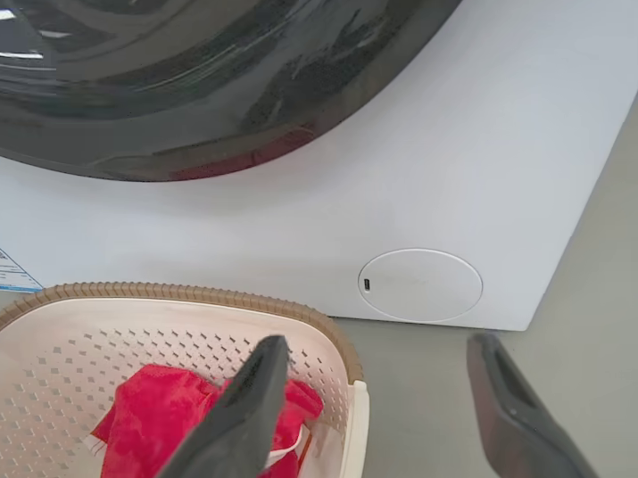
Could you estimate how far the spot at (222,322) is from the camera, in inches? I'd estimate 13.8 in.
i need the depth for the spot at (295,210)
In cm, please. It's about 35.7 cm away.
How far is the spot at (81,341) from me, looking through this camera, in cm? Maybe 39.0 cm.
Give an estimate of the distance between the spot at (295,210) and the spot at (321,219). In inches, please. Best guess: 0.9 in.
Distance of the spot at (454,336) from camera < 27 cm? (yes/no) No.
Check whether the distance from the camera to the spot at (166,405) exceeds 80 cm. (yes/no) No.
